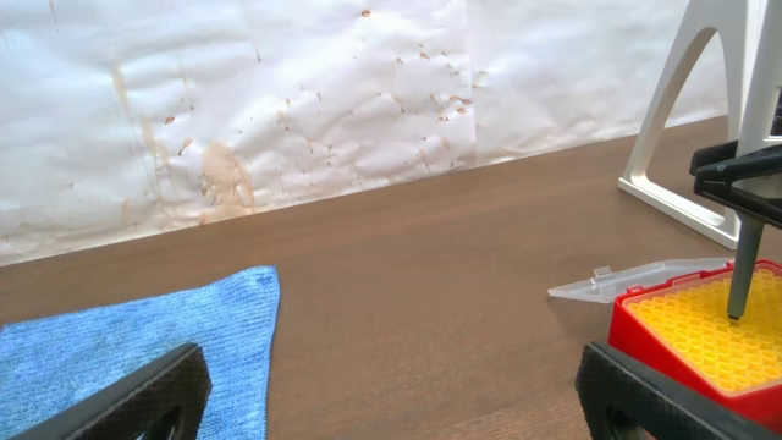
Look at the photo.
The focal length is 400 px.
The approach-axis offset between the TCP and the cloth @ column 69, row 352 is 18.9 cm.
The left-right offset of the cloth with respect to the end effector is 31.3 cm left.
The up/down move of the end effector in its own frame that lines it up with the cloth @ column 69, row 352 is 20.5 cm down.
